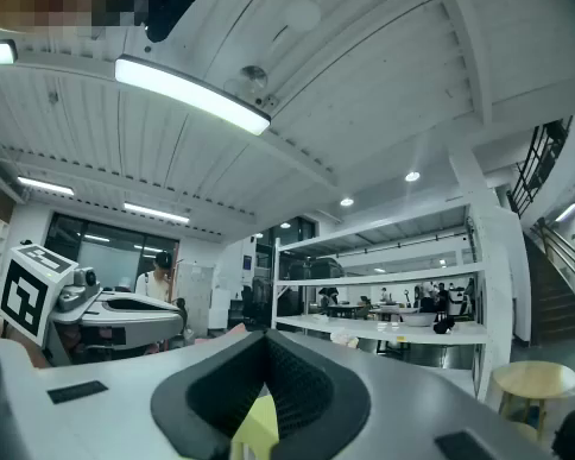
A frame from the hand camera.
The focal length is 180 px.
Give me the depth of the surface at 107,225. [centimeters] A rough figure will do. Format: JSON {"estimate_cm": 353}
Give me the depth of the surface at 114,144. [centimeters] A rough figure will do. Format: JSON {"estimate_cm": 162}
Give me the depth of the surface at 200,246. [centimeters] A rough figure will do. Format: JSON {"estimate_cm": 476}
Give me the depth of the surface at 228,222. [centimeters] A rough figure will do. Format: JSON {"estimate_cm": 431}
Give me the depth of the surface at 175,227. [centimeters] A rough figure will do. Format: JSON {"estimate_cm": 440}
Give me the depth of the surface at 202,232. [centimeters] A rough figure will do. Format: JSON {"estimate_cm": 476}
